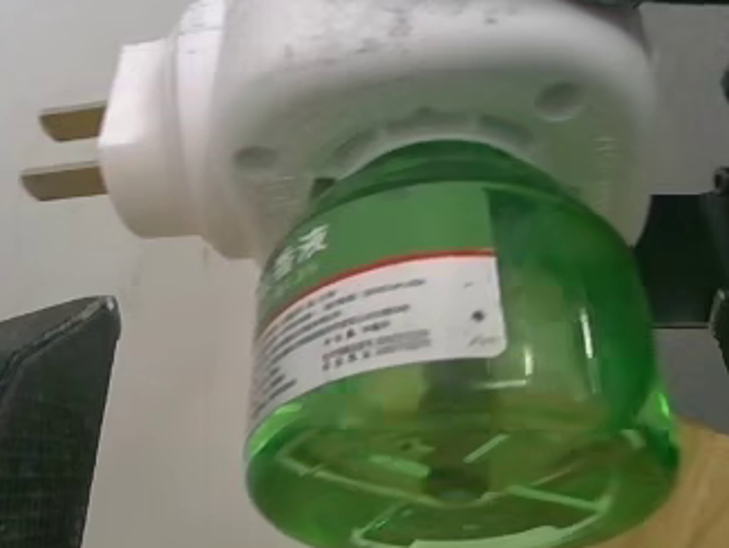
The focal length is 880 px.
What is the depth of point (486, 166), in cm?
9.0
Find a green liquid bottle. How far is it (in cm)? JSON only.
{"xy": [459, 401], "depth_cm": 7.7}
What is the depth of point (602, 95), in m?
0.094
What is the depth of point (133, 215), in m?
0.113
